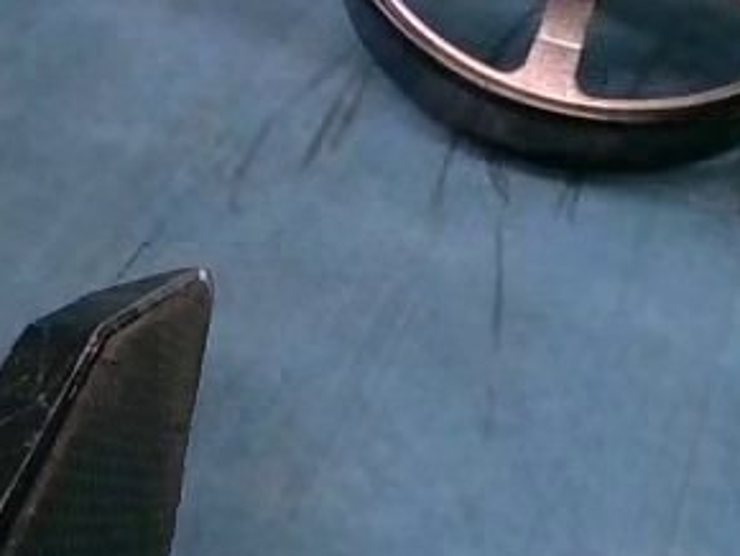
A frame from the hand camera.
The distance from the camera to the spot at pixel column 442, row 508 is 11.6 cm.
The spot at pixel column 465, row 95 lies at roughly 13.8 cm from the camera.
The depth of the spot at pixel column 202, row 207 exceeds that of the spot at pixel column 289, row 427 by 2.0 cm.
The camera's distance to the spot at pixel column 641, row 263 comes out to 13.6 cm.
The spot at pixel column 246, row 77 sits 15.9 cm from the camera.
